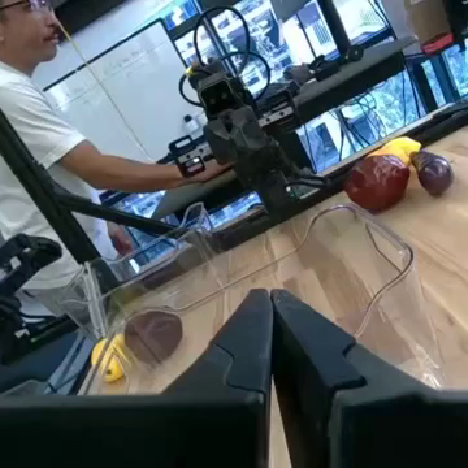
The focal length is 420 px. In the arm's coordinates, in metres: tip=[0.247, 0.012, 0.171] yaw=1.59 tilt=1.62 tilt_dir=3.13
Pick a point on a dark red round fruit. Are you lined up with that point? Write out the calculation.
Dark red round fruit: pixel (154, 332)
Spot straight below the gripper: below the image
Gap right in the image ~ -0.201 m
Gap up in the image ~ 0.365 m
Image right, in the arm's axes = (cos(yaw), sin(yaw)) = (cos(1.59), sin(1.59)) = (-0.019, 1.000)
Image up, in the arm's axes = (-sin(yaw), cos(yaw)) = (-1.000, -0.019)
Move = gap right * image right + gap up * image up = -0.201 * (-0.019, 1.000) + 0.365 * (-1.000, -0.019) = (-0.361, -0.208) m
Target = tip + move = (0.247, 0.012) + (-0.361, -0.208) = (-0.114, -0.196) m
Distance to move = sqrt((-0.361)**2 + (-0.208)**2) = 0.417 m
Lined up (within 0.02 m)? 0.417 >= 0.02, so no
